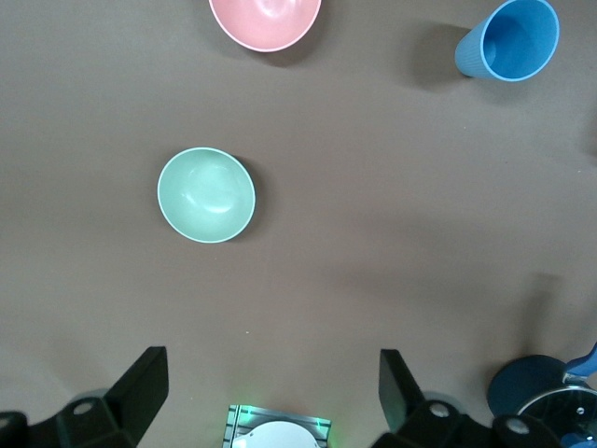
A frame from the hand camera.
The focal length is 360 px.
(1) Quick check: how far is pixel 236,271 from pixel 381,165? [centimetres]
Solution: about 28.1cm
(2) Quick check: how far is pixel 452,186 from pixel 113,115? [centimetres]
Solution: about 50.7cm
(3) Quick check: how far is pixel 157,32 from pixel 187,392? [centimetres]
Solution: about 59.5cm
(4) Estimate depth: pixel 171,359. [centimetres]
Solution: about 63.8cm
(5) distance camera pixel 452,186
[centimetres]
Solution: about 53.7cm
